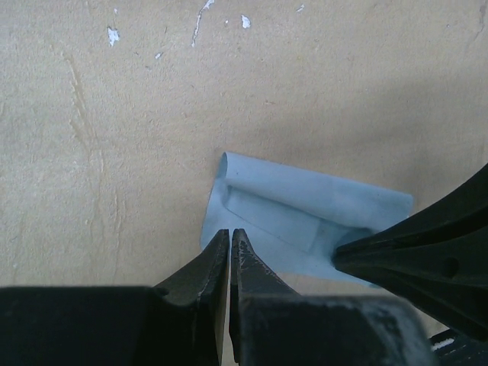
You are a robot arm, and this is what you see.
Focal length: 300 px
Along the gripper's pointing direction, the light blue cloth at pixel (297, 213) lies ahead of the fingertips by 2.8 cm.
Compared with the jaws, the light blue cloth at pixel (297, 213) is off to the right.
